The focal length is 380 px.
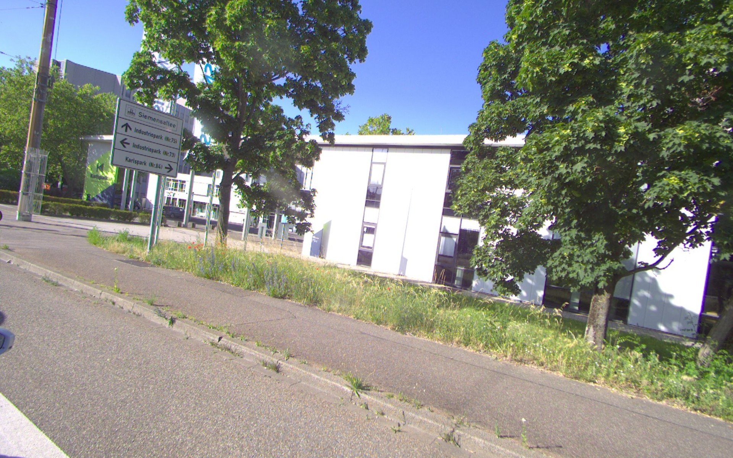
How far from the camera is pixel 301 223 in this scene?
1497 centimetres

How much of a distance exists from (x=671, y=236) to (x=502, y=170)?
3955 mm

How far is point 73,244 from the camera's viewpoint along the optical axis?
1254cm

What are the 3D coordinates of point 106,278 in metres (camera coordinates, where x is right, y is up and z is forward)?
(-5.16, -0.74, 7.44)

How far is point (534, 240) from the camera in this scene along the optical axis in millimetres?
9669

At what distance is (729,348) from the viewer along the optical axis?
683cm

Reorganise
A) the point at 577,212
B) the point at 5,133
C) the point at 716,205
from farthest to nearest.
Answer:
the point at 5,133
the point at 577,212
the point at 716,205

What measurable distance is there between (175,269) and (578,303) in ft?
60.3

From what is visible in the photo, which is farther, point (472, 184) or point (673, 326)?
point (673, 326)

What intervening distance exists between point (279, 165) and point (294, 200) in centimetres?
169

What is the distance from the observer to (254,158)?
14.7 meters

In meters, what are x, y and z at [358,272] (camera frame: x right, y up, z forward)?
(-0.54, -1.79, 21.05)

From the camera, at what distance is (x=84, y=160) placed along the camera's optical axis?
48.4 metres

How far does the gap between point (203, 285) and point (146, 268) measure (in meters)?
2.46

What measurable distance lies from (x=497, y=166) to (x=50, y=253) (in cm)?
1170

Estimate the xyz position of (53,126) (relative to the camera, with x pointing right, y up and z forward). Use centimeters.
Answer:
(-4187, 1445, 5008)

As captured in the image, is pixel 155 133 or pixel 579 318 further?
pixel 579 318

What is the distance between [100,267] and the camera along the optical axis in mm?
8589

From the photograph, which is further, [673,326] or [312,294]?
[673,326]

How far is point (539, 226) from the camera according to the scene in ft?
31.8

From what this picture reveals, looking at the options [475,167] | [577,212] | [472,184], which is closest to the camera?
[577,212]

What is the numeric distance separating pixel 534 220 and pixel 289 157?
9080mm

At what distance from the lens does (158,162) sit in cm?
1126
